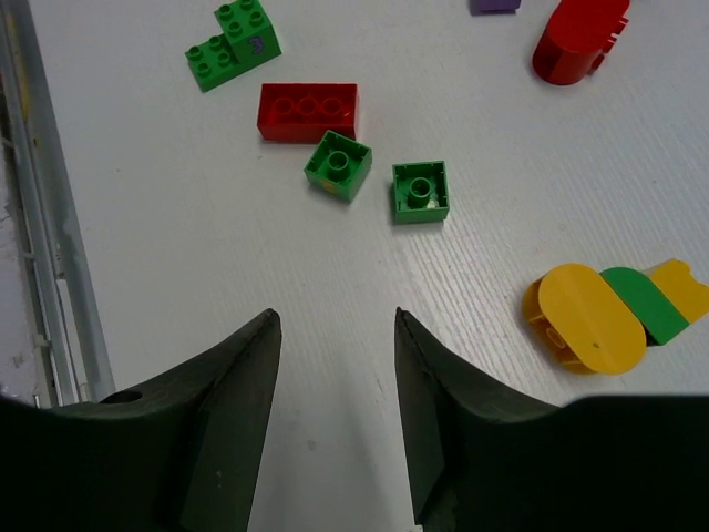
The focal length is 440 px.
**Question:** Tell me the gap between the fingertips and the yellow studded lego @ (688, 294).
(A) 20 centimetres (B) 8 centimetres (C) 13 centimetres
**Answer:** A

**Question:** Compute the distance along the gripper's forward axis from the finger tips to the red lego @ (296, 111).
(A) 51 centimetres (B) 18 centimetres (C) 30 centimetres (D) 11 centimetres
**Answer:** B

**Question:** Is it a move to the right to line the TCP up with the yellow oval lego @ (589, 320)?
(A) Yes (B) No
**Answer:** A

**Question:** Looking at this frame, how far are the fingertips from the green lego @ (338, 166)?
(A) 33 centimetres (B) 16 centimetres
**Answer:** B

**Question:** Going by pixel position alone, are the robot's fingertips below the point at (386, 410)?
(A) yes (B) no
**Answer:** B

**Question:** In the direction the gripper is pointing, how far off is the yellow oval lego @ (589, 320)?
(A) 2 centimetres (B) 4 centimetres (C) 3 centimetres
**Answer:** B

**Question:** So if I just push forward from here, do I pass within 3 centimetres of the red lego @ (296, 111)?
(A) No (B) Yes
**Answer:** A

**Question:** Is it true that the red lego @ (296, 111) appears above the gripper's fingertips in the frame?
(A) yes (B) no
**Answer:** A

